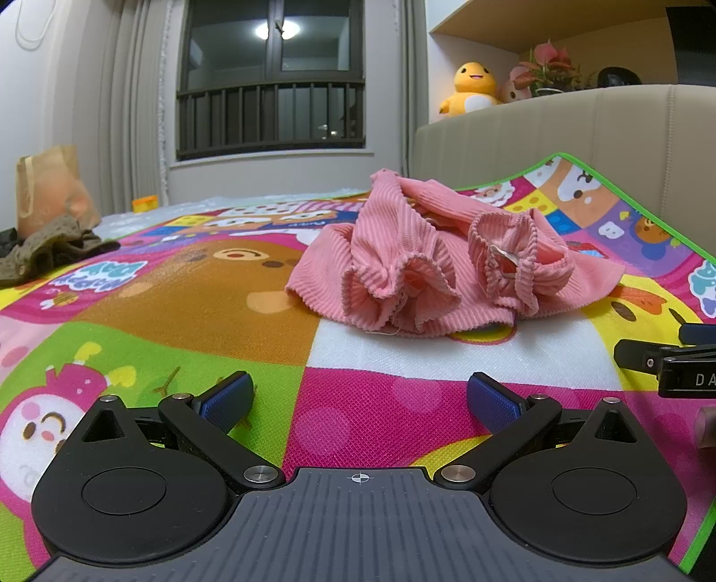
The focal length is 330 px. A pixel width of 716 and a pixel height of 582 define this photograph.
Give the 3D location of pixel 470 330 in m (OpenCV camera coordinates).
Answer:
(0.067, 0.020, 0.194)

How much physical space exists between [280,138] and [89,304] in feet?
7.50

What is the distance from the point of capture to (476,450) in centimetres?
7.0

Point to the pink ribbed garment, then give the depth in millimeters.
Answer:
(430,268), 165 millimeters

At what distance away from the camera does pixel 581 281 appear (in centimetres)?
23.9

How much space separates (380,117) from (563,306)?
2282mm

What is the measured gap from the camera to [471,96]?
1.25 m

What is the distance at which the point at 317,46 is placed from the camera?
1.93m

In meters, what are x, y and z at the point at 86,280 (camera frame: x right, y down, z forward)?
(-0.313, -0.020, 0.291)

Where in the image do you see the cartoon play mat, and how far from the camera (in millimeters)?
(188, 313), 195 millimeters

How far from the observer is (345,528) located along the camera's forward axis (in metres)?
0.05

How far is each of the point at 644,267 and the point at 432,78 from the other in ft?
4.79

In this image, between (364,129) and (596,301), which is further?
(364,129)

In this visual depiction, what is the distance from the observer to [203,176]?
79.20 inches

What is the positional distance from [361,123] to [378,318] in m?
2.35

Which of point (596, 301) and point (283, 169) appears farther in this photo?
point (283, 169)

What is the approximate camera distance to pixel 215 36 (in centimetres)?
172.9

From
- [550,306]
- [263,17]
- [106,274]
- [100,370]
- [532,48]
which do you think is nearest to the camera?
[100,370]

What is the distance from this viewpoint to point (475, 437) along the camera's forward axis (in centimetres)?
13.5
